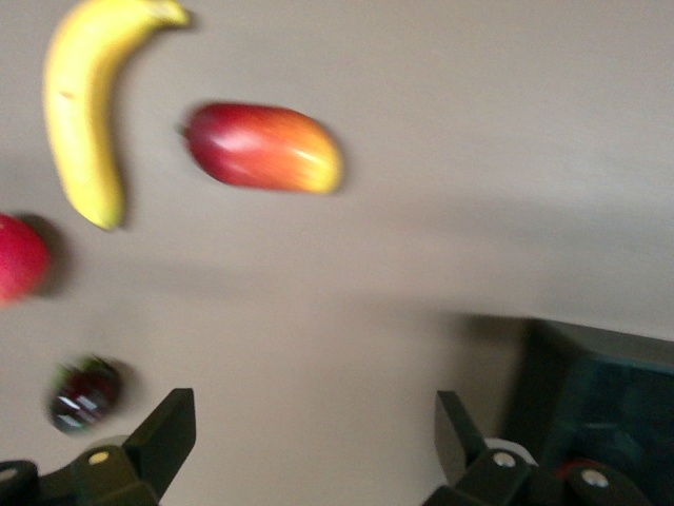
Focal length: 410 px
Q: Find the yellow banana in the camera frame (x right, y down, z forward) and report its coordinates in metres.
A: (-0.203, -0.110, 0.315)
